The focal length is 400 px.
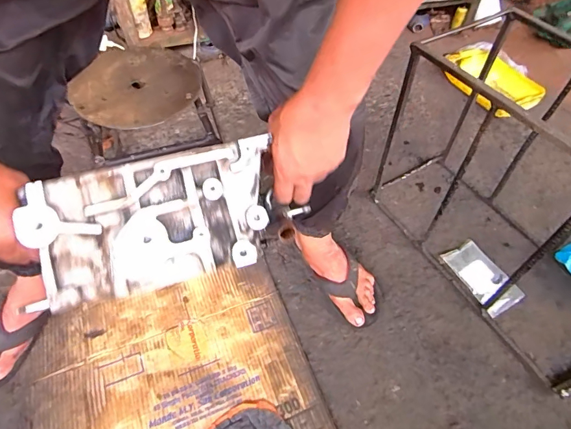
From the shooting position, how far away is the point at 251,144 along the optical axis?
1.288 feet

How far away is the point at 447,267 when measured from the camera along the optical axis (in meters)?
0.871

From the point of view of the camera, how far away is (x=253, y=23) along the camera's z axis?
0.453m

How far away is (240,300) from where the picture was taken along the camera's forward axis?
31.77 inches

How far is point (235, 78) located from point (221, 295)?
2.420ft

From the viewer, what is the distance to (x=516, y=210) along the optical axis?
98.2 cm

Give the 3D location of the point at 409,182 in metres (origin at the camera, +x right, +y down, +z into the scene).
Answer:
(0.319, -0.083, 1.019)

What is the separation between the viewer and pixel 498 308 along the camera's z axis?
832 millimetres

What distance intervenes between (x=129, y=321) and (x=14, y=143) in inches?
16.30

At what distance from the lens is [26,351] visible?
2.412 ft

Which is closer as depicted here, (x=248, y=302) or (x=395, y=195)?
(x=248, y=302)

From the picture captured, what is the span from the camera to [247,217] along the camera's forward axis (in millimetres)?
389

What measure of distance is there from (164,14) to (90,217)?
0.923 m

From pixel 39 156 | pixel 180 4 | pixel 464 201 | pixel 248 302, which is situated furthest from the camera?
pixel 180 4

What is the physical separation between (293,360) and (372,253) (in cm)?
29.2

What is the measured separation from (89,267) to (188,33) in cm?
98.1

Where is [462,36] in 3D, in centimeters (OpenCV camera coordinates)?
(66.7, -67.0, 145.8)

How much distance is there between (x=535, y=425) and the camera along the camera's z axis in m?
0.707

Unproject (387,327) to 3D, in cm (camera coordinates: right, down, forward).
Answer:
(19.7, 21.6, 79.2)

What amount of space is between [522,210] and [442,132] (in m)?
0.295

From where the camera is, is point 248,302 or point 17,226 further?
point 248,302

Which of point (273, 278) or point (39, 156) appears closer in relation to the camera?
point (39, 156)

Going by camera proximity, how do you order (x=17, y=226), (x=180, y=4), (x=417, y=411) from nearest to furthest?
(x=17, y=226) < (x=417, y=411) < (x=180, y=4)
